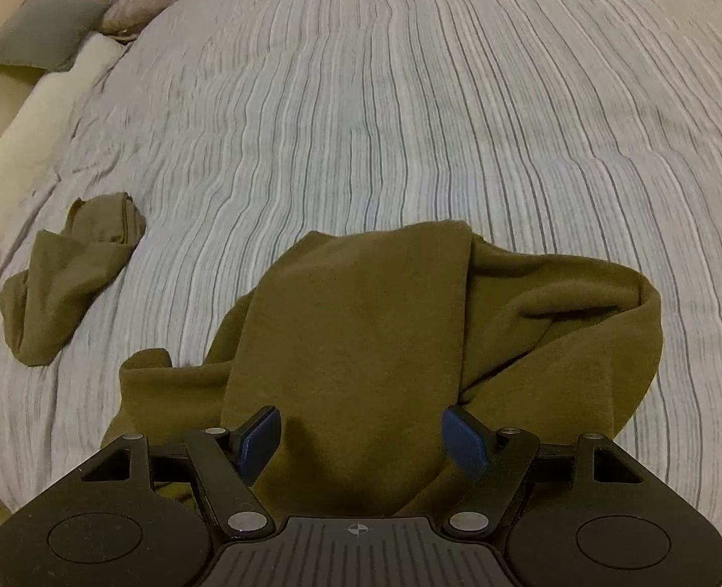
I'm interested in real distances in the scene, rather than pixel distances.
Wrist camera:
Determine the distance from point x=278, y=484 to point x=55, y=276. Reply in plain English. Close to 45.7 centimetres.
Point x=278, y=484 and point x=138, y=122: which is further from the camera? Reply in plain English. Point x=138, y=122, I'd say.
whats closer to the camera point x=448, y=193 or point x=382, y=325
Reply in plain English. Point x=382, y=325 is nearer the lens.
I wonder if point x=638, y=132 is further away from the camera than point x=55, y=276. no
